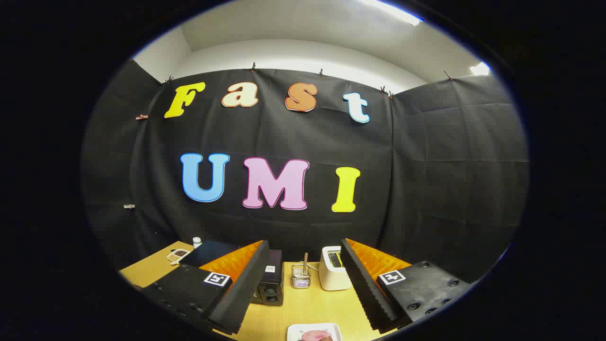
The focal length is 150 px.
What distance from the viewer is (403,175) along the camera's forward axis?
0.85m

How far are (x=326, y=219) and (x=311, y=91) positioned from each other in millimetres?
889

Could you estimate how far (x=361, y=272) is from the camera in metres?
0.08

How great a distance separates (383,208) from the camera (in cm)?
89.5

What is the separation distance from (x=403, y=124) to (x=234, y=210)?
1.24 m

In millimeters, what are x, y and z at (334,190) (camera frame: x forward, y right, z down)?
(834, 147, 113)

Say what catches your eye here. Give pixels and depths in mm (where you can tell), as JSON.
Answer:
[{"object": "white pop-up toaster", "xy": [332, 271], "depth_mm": 445}, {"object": "small wire basket", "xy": [301, 279]}, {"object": "white plate", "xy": [303, 329]}, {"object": "wooden table", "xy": [313, 306]}, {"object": "small white bottle", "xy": [197, 243]}, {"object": "black toaster oven", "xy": [271, 283]}]

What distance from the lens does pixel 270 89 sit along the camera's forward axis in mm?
782

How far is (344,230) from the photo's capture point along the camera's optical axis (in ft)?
2.76

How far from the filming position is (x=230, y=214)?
730 millimetres

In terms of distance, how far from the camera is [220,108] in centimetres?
72.1

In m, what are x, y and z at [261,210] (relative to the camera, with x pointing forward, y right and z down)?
(0.761, -0.246, 0.232)

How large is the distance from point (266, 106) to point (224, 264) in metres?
0.88

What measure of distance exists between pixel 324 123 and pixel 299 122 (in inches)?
5.63

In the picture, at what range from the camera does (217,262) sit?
8.1 cm
